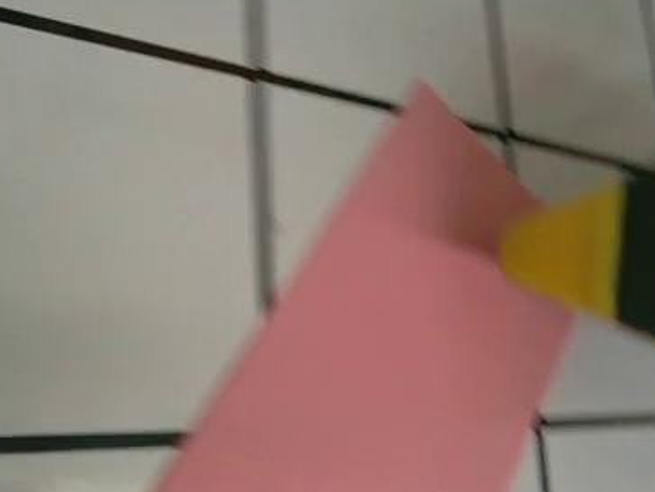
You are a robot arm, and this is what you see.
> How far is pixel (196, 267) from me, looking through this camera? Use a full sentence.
In this image, the depth of pixel (196, 267) is roughly 180mm.
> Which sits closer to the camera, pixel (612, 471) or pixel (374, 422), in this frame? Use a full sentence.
Checking pixel (612, 471) against pixel (374, 422), the one with less depth is pixel (374, 422).
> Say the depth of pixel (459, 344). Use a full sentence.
The distance between the lens and pixel (459, 344) is 224mm.
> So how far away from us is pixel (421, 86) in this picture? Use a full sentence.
From where the picture was taken, pixel (421, 86) is about 243mm away.
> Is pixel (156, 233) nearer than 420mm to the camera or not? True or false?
True.
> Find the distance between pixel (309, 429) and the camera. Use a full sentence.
The estimated depth of pixel (309, 429) from the camera is 187mm.
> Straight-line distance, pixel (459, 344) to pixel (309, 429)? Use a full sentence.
Pixel (309, 429) lies at a distance from pixel (459, 344) of about 61mm.
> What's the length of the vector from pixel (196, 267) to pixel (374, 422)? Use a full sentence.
A string stretched from pixel (196, 267) to pixel (374, 422) would measure 66mm.
